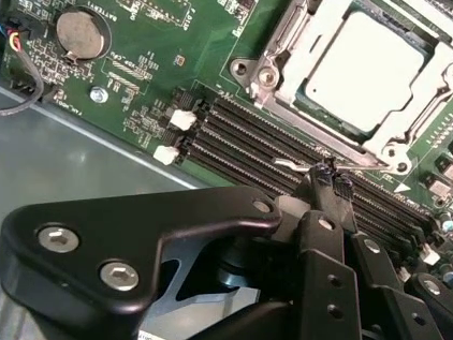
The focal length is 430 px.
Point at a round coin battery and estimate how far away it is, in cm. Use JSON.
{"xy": [82, 30], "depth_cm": 18.0}
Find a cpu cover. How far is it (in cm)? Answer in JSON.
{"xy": [283, 65], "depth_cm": 18.8}
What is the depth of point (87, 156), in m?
0.214
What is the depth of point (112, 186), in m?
0.223
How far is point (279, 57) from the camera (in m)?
0.186
